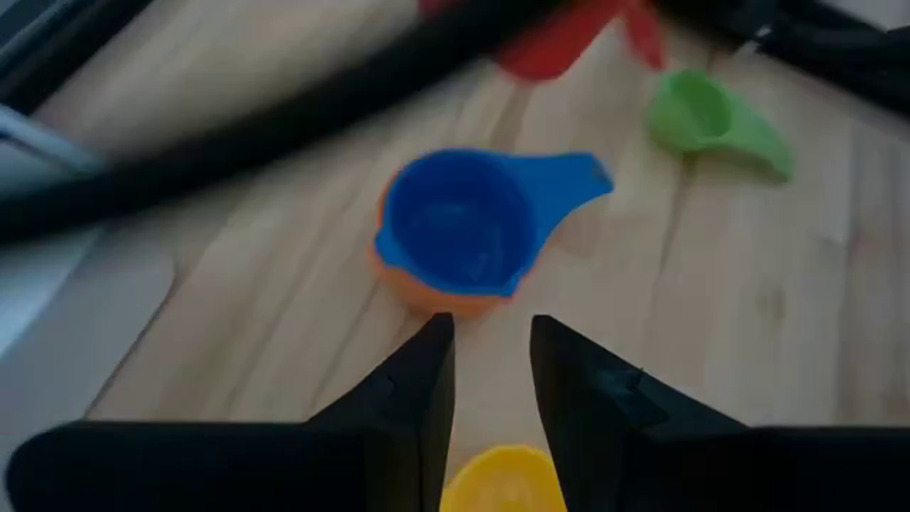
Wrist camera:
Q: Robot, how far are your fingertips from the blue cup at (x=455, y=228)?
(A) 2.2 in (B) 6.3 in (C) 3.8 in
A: B
